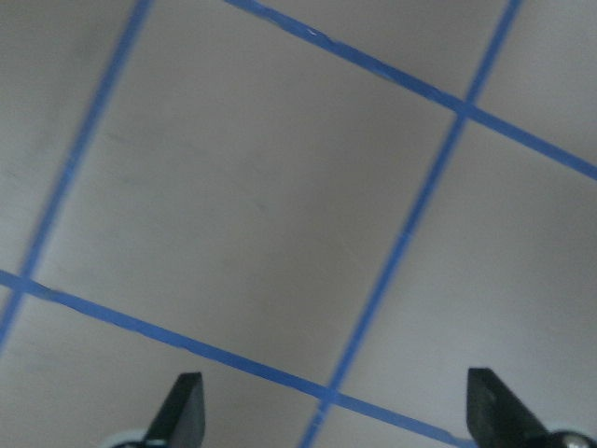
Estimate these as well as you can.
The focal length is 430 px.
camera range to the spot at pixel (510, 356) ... 34.7 centimetres
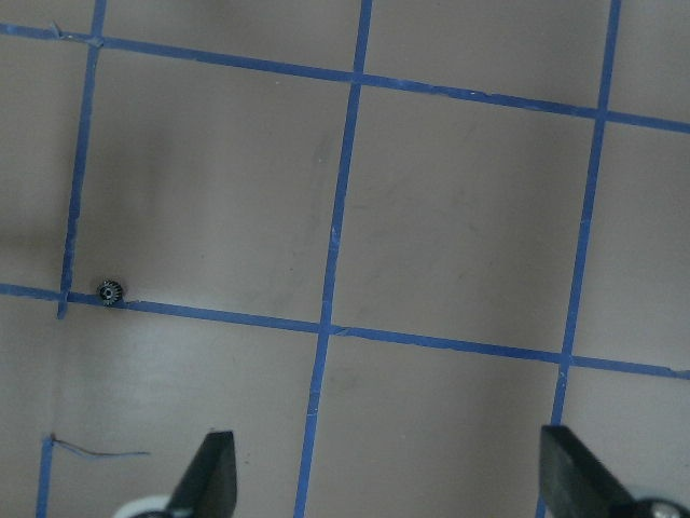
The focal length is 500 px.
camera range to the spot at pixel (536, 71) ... 47.5 centimetres
